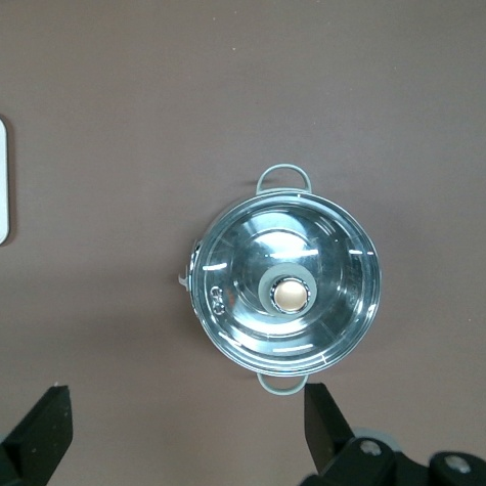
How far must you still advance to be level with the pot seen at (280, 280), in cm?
30.2 cm
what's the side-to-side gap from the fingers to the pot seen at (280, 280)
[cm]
right by 9.2 cm
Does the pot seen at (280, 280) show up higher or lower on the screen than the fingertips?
higher
